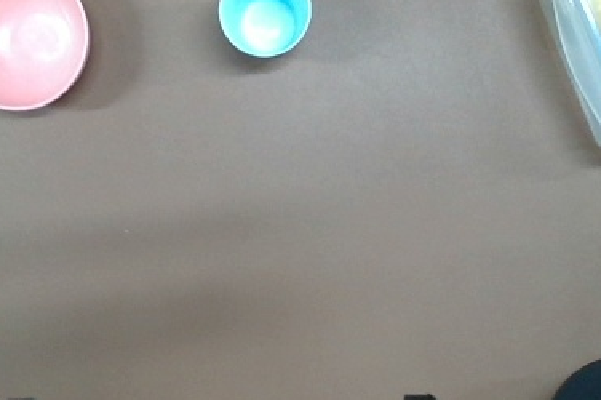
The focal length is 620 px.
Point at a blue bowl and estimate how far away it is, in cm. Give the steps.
Location: (266, 0)
Edge pixels: (219, 10), (310, 10)
Apparent span = 310 − 219 = 91 px
Physical span ≈ 8.2 cm
Distance = focal length × physical span / apparent span = 620 × 8.2 / 91 = 55.9 cm
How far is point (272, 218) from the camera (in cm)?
60.6
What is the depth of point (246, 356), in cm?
62.0
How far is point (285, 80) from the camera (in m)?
0.592
